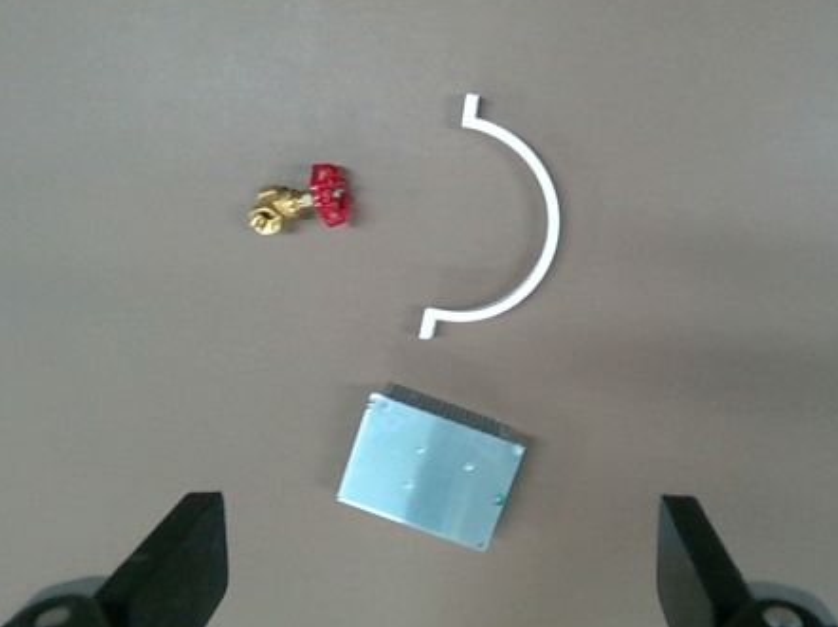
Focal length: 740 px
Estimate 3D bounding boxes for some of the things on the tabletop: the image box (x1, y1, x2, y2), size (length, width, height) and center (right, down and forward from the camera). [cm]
brass valve: [250, 163, 353, 235], [7.8, 4.6, 4.4], [-9.3, -8.9, 58.9] cm
white curved handle: [419, 93, 561, 339], [19.7, 9.4, 2.1], [6.4, -6.9, 58.3] cm

